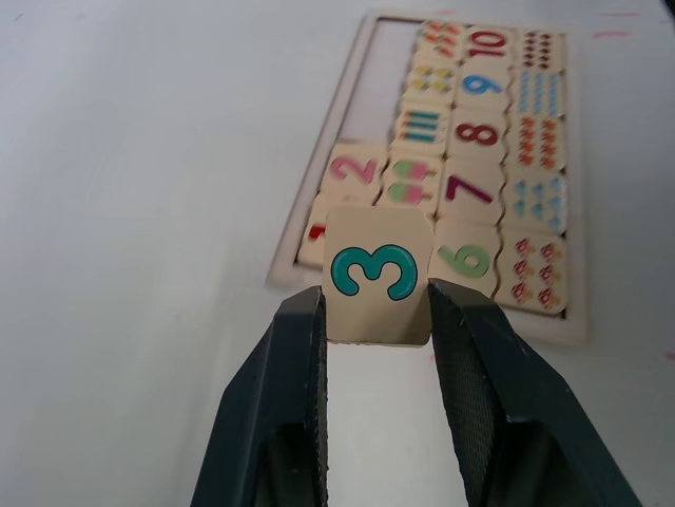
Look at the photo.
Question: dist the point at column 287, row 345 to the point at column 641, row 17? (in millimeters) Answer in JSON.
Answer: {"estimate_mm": 312}

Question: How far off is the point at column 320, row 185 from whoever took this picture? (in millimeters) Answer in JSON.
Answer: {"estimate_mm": 201}

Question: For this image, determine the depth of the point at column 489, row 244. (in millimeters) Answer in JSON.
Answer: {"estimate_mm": 180}

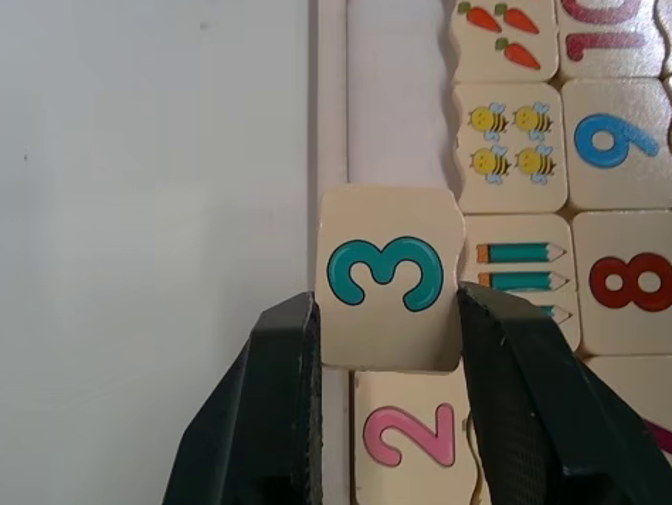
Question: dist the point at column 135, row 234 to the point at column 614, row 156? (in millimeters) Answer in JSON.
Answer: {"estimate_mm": 127}

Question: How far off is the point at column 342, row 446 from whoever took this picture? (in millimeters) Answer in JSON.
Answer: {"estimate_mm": 133}

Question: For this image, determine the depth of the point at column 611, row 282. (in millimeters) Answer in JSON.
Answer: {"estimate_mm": 136}

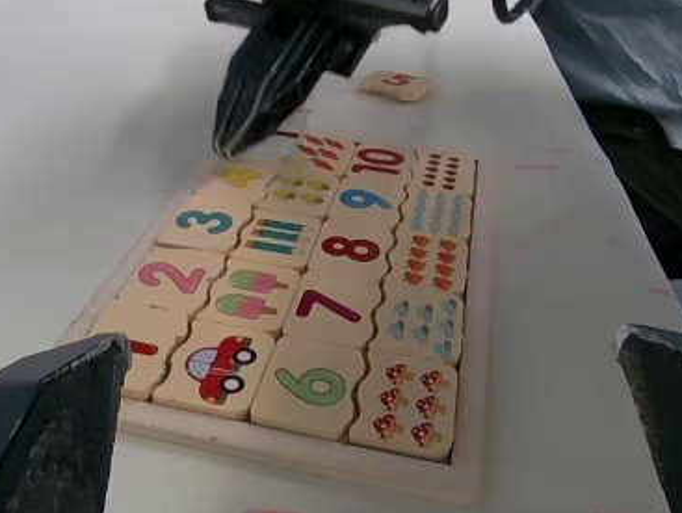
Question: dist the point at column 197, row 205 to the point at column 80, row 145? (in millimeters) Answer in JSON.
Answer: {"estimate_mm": 78}

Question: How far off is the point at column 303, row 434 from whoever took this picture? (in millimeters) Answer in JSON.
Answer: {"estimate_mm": 197}

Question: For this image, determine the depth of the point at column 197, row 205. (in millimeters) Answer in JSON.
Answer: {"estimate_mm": 291}

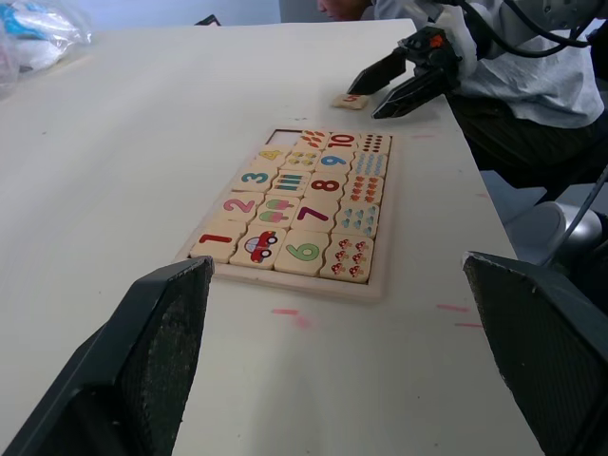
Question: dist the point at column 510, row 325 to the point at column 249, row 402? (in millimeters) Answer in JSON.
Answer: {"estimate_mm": 121}

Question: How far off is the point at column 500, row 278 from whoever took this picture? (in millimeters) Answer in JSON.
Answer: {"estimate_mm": 85}

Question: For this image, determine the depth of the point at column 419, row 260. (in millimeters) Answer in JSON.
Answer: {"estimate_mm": 223}

